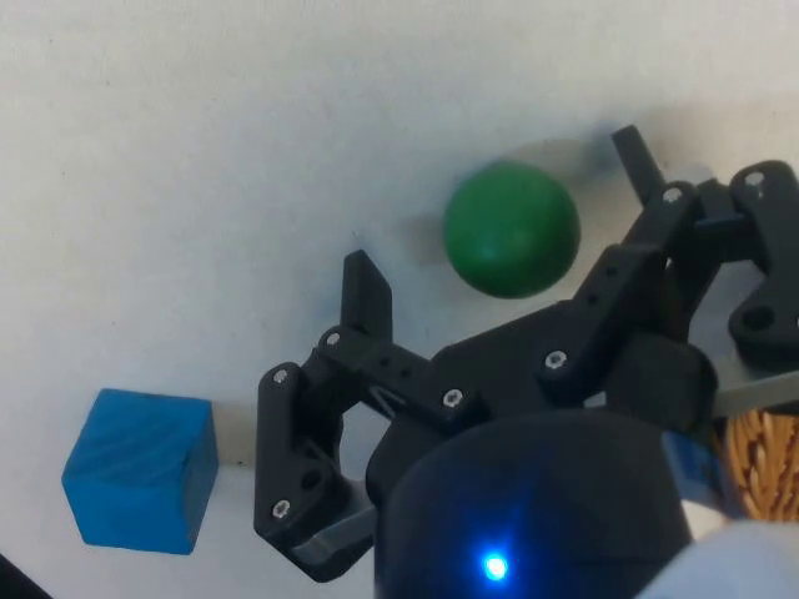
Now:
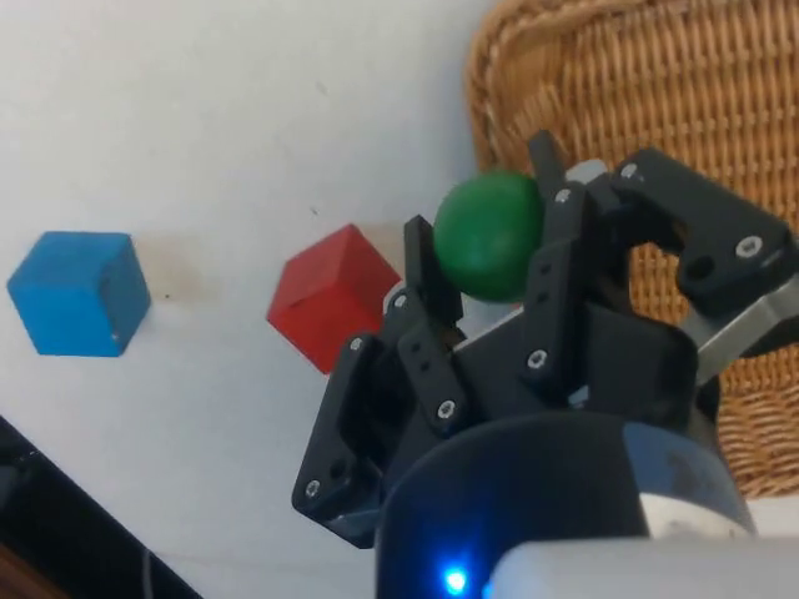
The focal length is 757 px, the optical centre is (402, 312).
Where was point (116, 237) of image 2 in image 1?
[194, 406]
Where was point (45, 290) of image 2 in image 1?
[113, 488]
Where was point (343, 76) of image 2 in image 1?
hidden
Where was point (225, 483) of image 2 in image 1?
out of view
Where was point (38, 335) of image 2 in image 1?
[89, 528]
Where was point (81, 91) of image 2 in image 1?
[189, 255]
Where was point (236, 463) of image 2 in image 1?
out of view
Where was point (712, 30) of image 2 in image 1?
out of view
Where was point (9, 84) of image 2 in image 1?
[91, 236]
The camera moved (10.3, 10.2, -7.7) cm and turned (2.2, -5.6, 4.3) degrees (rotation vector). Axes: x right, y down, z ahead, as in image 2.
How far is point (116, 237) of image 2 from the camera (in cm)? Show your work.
Same point in image 1: (194, 406)
Lens distortion: small
Corrected for the turn = (194, 406) rotated by (-2.2, 5.6, -4.3) degrees = (279, 446)
Parallax in y = 446 − 237 = 209 px
Pixels from centre = 446 − 312 = 134 px
Depth = (focal length × move down − pixels from centre × move ahead) / parallax = (757 × 10.2 − 134 × (-7.7)) / 209 = (7721.4 − (-1031.8)) / 209 = 8753.2 / 209 = 41.9 cm
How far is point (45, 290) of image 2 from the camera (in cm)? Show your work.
Same point in image 1: (113, 488)
Lens distortion: small
Corrected for the turn = (113, 488) rotated by (-2.2, 5.6, -4.3) degrees = (207, 531)
Parallax in y = 531 − 290 = 241 px
Pixels from centre = 531 − 312 = 219 px
Depth = (focal length × move down − pixels from centre × move ahead) / parallax = (757 × 10.2 − 219 × (-7.7)) / 241 = (7721.4 − (-1686.3)) / 241 = 9407.7 / 241 = 39.0 cm
